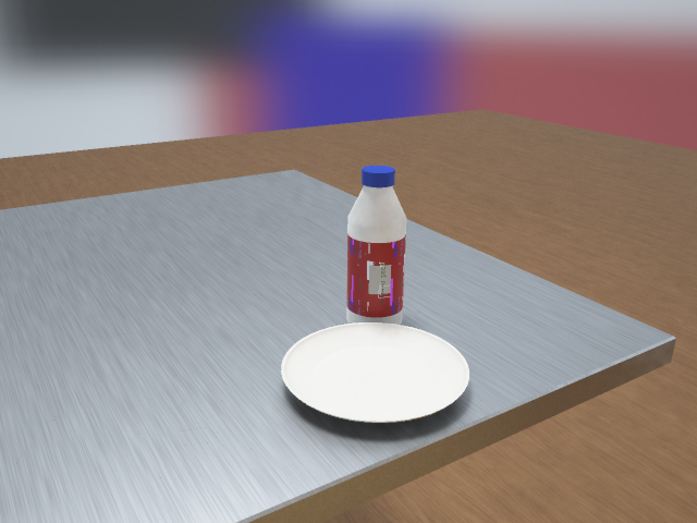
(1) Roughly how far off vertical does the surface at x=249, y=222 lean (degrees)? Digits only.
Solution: 90
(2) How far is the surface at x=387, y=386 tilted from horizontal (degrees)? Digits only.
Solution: 0
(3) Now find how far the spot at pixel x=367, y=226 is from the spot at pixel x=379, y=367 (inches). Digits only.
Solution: 5
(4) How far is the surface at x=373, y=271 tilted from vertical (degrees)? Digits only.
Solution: 0
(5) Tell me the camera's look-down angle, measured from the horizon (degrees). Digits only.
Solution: 22
